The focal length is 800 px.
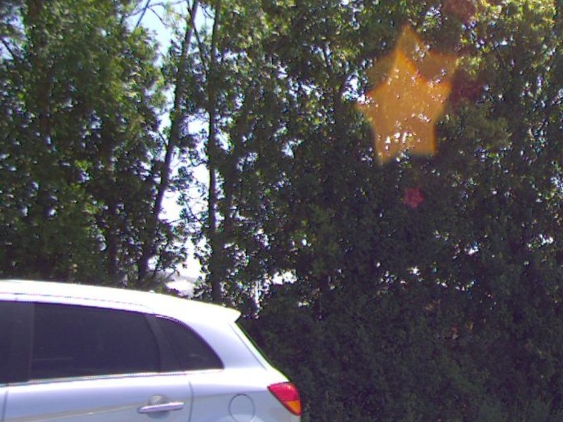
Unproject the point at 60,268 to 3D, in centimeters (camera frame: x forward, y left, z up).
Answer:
(902, 236, -63)

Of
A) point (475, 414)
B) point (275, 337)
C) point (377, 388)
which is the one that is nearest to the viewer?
point (275, 337)

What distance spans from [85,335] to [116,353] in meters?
0.59

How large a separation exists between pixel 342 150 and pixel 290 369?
6129 mm

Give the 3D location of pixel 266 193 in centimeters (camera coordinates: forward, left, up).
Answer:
(990, 16, 19)

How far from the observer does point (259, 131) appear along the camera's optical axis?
1041 cm

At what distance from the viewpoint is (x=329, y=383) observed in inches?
182

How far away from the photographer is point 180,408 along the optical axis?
4.14 metres

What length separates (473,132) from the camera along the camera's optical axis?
1012 cm

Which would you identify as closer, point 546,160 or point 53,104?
point 53,104

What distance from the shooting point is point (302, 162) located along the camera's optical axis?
452 inches

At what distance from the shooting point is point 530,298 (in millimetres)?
12234

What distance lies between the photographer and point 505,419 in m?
11.0

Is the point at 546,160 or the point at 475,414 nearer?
the point at 475,414

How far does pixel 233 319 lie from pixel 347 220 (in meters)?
6.30

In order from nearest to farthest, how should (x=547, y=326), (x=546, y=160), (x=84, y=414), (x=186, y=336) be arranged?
1. (x=84, y=414)
2. (x=186, y=336)
3. (x=547, y=326)
4. (x=546, y=160)

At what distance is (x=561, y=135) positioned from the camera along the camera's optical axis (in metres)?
11.2

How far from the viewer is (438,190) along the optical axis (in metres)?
11.5

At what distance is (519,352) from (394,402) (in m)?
3.12

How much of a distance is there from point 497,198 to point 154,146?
5276 millimetres

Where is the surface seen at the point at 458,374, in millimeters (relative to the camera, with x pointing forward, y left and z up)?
(10942, -2487, -2187)

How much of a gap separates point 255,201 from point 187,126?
1137mm

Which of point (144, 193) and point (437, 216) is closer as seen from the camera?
point (144, 193)
